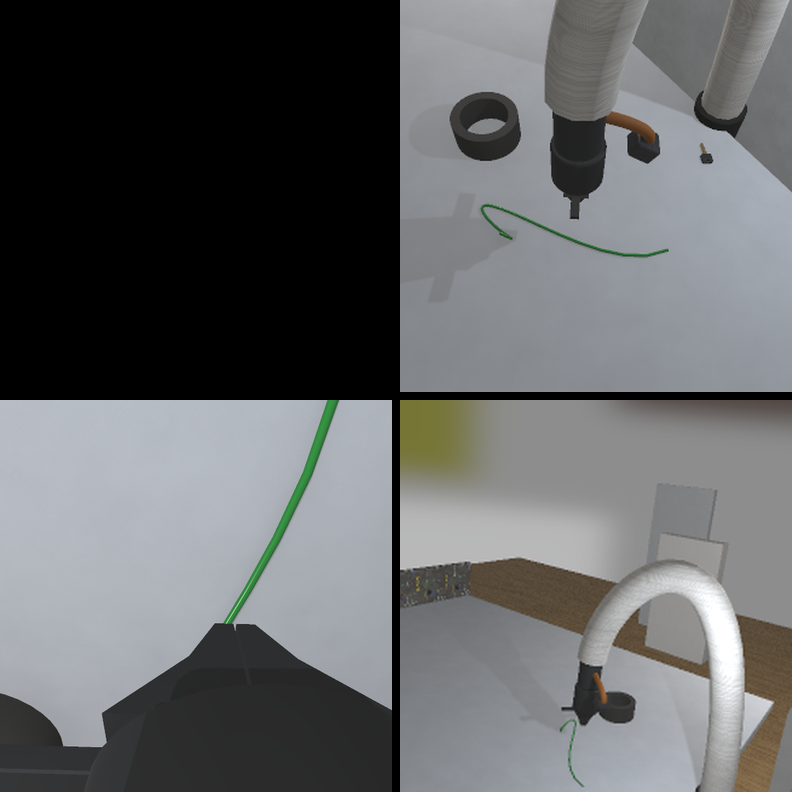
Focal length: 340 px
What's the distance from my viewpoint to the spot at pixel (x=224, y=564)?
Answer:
18.0 cm
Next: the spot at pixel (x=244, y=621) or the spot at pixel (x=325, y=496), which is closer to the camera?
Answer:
the spot at pixel (x=325, y=496)
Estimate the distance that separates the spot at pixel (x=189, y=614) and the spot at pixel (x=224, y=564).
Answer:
3.7 cm
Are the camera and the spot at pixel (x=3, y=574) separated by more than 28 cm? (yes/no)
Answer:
no
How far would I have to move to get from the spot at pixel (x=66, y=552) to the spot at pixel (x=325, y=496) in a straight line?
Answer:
13.2 cm
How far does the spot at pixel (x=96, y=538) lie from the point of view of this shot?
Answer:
17.2 cm
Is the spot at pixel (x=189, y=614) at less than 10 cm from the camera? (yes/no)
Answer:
no
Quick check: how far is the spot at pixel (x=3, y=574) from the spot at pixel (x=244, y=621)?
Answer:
13.6 cm
